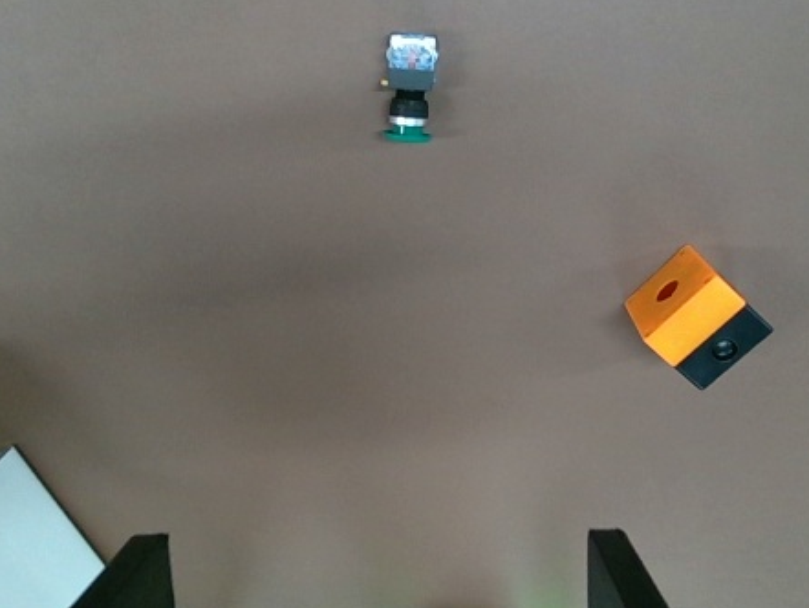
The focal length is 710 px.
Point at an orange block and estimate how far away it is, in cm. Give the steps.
Location: (685, 301)
Edges: (645, 341), (718, 272)
Size in pixels = √((718 − 645)² + (341 − 272)²) = 100 px
Physical size ≈ 7.2 cm
Depth = focal length × physical size ÷ size in pixels = 710 × 7.2 ÷ 100 = 51.1 cm
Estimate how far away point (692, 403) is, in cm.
63.1
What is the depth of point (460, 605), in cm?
73.1
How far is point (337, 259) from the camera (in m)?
0.597
